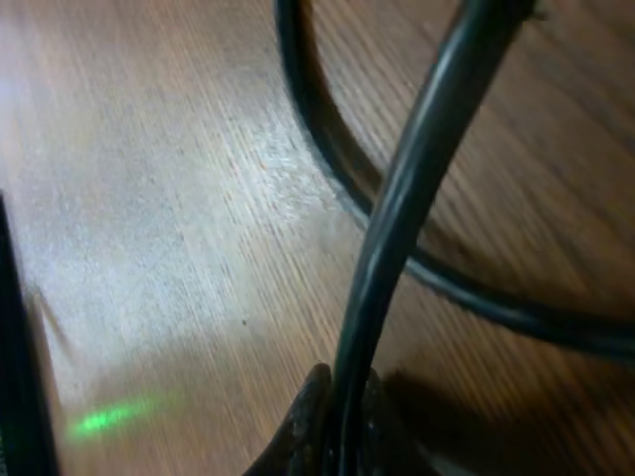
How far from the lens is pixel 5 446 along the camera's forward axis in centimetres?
26.9

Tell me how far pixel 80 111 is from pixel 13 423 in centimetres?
19.7

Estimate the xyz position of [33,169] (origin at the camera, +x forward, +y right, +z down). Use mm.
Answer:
(292, -184, -44)

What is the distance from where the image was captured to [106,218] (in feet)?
0.688

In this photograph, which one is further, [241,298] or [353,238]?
[241,298]

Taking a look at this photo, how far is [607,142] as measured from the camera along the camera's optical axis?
0.216 feet

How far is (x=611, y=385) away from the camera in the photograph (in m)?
0.066

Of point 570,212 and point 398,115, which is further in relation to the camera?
point 398,115

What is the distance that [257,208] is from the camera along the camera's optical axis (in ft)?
0.425

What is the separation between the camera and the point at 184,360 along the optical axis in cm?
16.1

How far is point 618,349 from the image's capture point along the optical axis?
2.50 inches

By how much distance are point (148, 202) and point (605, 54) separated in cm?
16.2

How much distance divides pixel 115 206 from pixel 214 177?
0.082 meters

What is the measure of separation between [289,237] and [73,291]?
7.02 inches

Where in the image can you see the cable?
[392,251]

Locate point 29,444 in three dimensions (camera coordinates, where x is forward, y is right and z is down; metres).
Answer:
(0.276, -0.176, 0.127)

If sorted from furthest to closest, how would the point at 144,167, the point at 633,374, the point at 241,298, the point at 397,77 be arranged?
the point at 144,167, the point at 241,298, the point at 397,77, the point at 633,374

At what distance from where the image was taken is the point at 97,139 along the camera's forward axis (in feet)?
0.708
